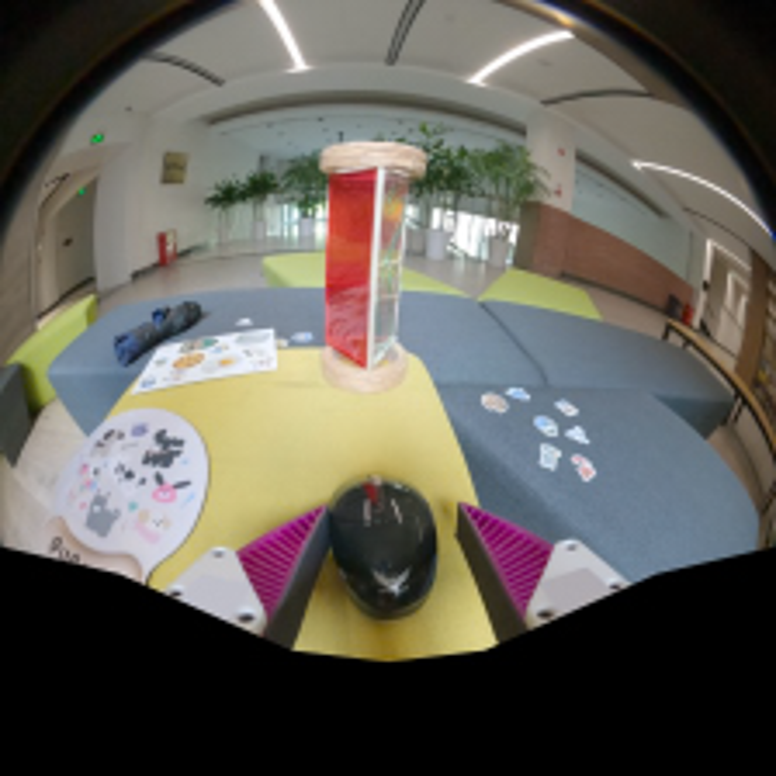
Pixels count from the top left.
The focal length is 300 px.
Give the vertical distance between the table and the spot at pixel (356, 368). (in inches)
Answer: 1.1 inches
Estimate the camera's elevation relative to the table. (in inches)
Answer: 7.5 inches
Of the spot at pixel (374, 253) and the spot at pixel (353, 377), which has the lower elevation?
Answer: the spot at pixel (353, 377)
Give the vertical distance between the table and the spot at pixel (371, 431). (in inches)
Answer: 0.0 inches
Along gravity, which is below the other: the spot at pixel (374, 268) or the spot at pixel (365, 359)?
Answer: the spot at pixel (365, 359)
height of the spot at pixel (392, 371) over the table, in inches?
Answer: 0.9 inches
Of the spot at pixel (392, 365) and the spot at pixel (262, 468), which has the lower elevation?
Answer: the spot at pixel (262, 468)
